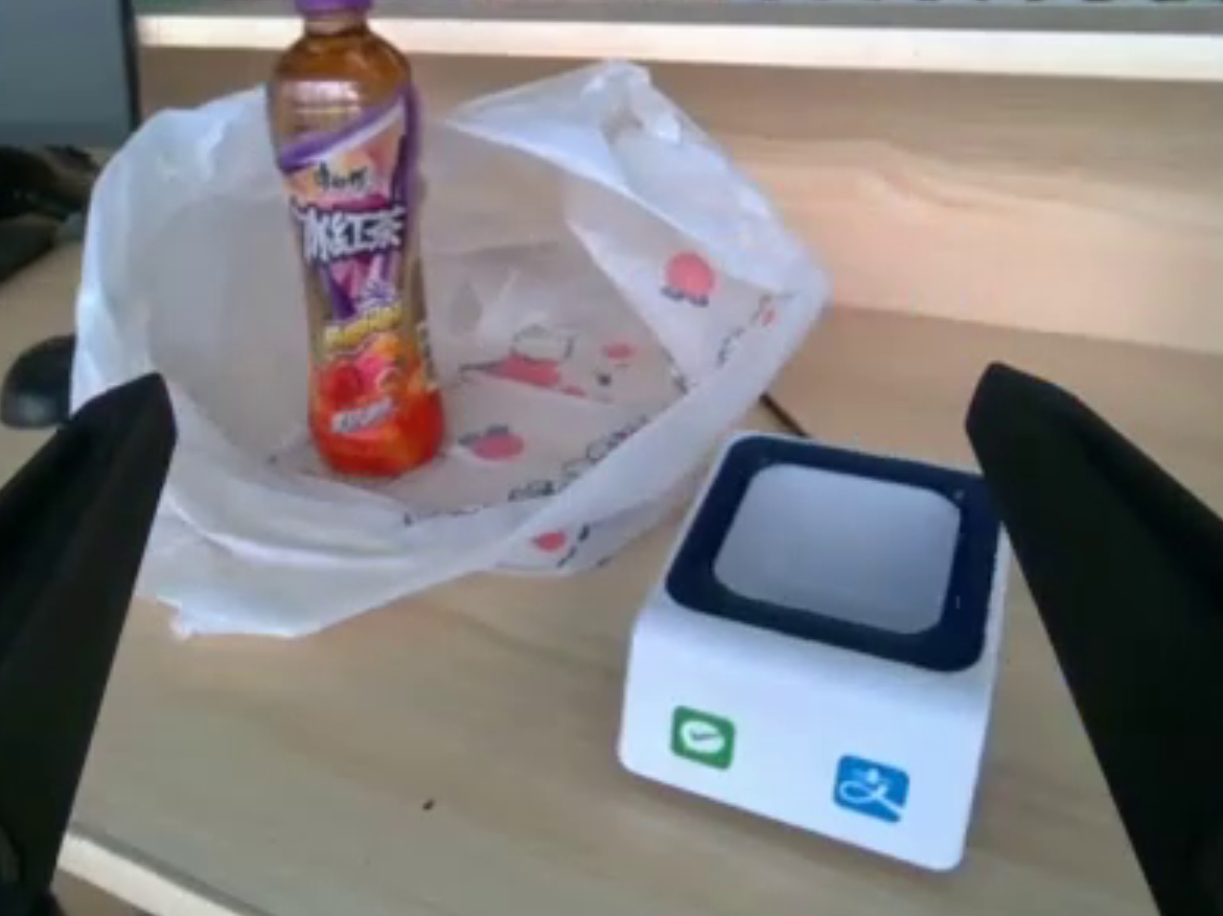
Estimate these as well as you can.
A scanner reads this picture one horizontal line at a time, beginning with the top line. Which of the scanner or the bottle at (352,277) does it reach first?
The bottle
Which way in the image would the scanner need to slide to cover the bottle at (352,277), right or left?
Left
Would pushing the bottle at (352,277) toward the scanner send it rightward in this image?
Yes
Which of the scanner or the bottle at (352,277) could a straight wire from the camera reach using the shorter length?
The scanner
Suppose a cable pulls the bottle at (352,277) and the scanner toward the lens at the same speed. Does the scanner arrive first?
Yes
If the photo were flipped upside down, which of the scanner or the bottle at (352,277) would end up nearer the top edge?
The scanner
